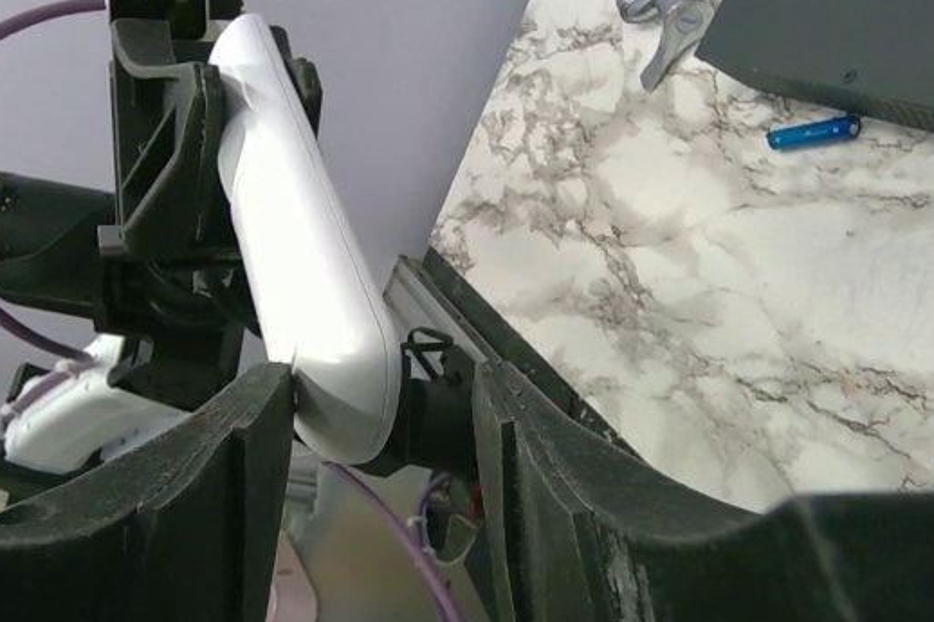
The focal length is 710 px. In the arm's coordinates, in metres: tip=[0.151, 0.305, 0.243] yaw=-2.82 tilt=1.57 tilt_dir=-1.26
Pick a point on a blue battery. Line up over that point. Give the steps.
Blue battery: pixel (842, 128)
Going straight down, the gripper lands at: (383, 380)
Error right in the image ≈ 0.037 m
Error up in the image ≈ 0.180 m
Image right, in the arm's axes = (cos(yaw), sin(yaw)) = (cos(-2.82), sin(-2.82)) = (-0.949, -0.316)
Image up, in the arm's axes = (-sin(yaw), cos(yaw)) = (0.316, -0.949)
Move = error right · image right + error up · image up = 0.037 · (-0.949, -0.316) + 0.180 · (0.316, -0.949) = (0.022, -0.183) m
Target = tip + move = (0.151, 0.305) + (0.022, -0.183) = (0.173, 0.122) m
Distance to move = √(0.022² + (-0.183)²) = 0.184 m
Lined up before the move (within 0.02 m)? 0.184 ≥ 0.02, so no
